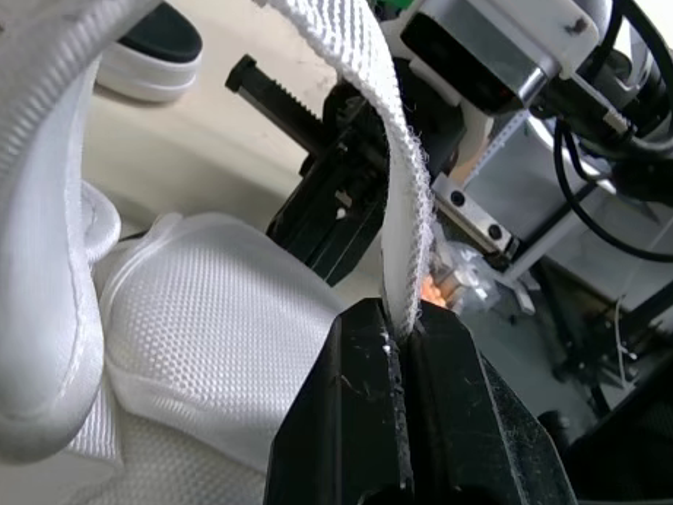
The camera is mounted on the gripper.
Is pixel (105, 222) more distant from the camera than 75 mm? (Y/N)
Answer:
Y.
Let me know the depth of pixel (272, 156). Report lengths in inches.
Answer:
About 13.0 in from the camera.
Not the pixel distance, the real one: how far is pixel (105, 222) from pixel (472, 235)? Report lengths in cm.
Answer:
Around 13.3 cm, point to point.
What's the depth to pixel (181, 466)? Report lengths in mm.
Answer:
About 96 mm from the camera.
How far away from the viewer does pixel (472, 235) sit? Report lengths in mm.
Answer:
213 mm, roughly.
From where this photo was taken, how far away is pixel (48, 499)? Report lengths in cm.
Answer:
9.8 cm, roughly.
